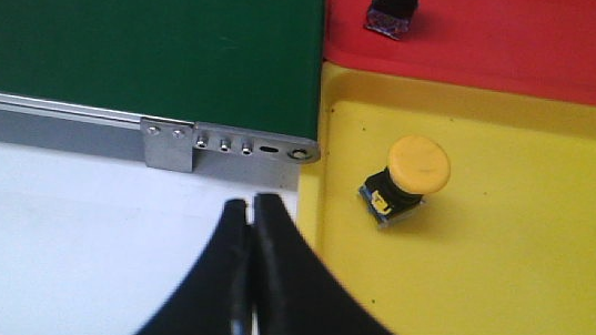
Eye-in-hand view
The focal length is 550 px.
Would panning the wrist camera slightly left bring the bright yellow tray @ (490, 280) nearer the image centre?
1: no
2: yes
1: no
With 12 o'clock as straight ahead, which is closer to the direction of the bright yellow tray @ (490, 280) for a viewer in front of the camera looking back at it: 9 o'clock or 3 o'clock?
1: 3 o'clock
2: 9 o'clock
2: 9 o'clock
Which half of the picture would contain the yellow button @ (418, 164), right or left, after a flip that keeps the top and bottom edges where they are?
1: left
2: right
1: left
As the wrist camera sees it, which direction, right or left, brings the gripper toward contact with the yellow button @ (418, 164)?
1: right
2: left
1: right
